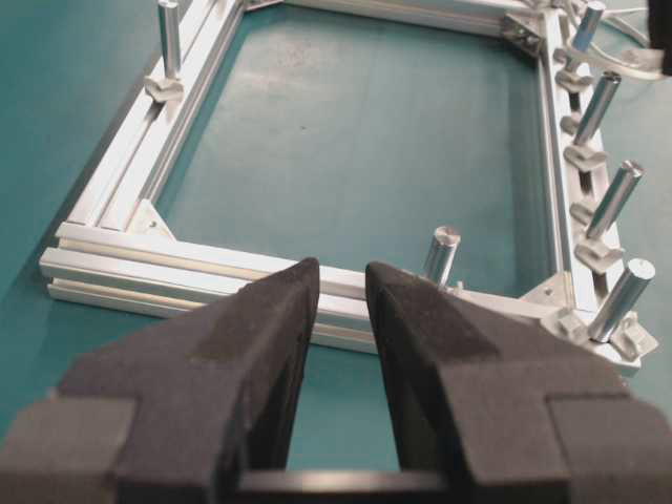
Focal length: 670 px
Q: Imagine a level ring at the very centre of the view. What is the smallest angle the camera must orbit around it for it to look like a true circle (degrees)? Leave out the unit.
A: 41
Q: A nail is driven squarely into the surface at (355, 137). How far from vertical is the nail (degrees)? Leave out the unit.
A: 0
